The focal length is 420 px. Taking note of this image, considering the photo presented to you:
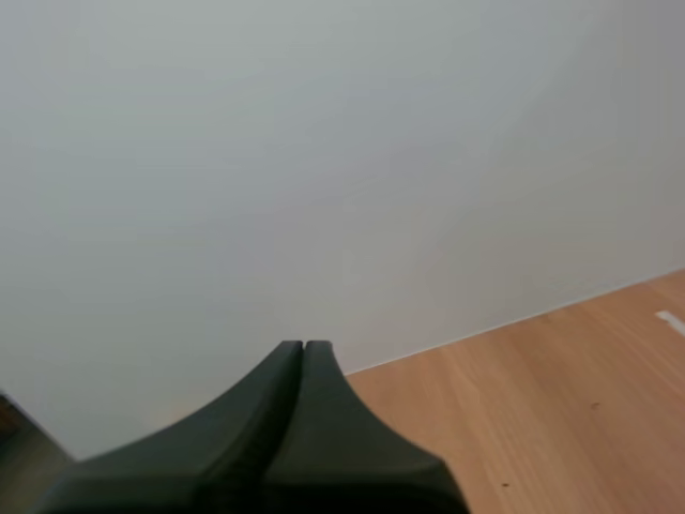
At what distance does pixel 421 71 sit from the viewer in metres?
0.381

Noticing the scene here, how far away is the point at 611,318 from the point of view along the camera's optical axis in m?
0.481

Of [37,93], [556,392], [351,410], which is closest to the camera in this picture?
[351,410]

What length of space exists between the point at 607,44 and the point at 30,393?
0.756m

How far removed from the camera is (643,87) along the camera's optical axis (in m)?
0.405

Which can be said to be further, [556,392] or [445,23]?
[556,392]

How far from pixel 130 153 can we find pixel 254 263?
16.3cm

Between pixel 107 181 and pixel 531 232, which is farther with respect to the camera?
pixel 531 232

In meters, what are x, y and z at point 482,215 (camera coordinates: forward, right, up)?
(0.457, 0.145, 0.042)

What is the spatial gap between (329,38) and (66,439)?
60.8cm

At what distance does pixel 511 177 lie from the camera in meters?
0.438

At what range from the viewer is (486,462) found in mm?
381

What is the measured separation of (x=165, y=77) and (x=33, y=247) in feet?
0.760

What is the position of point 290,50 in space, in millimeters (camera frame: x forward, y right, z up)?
(363, -52, 179)

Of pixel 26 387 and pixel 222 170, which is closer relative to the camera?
pixel 222 170

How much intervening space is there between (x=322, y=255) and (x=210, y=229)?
0.402 ft

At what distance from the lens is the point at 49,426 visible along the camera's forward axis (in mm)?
548

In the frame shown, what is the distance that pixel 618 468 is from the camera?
1.116 feet

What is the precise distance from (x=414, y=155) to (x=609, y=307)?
308 millimetres

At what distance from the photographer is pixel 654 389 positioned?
0.388m

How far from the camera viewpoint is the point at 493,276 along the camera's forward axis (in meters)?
0.495

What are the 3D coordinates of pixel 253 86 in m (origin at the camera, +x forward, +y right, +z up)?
(0.373, -0.087, 0.152)

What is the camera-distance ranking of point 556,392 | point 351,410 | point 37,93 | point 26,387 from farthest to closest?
1. point 26,387
2. point 556,392
3. point 37,93
4. point 351,410
